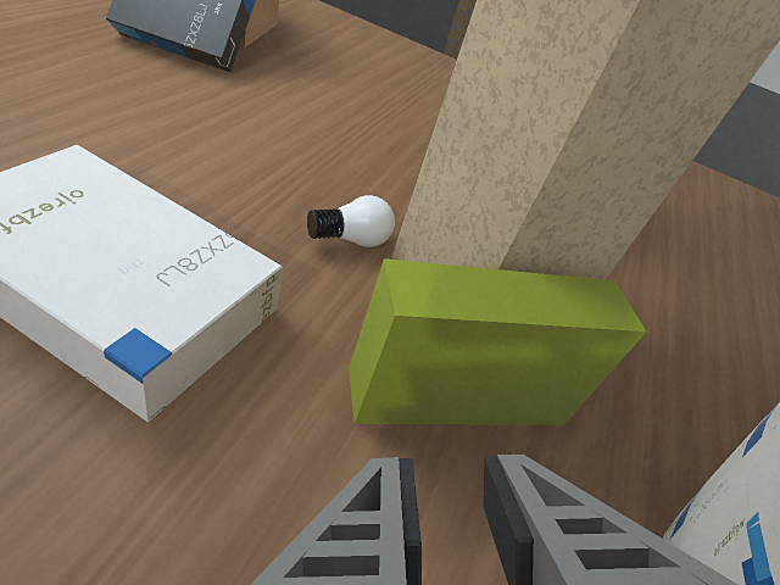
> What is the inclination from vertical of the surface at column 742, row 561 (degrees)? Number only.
8
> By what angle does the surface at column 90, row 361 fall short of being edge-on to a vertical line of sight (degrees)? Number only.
0
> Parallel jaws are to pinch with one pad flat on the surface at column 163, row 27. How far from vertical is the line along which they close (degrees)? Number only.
45
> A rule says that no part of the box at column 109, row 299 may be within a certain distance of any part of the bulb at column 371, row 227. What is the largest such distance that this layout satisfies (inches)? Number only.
1.9
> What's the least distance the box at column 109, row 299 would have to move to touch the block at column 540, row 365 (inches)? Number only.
1.9
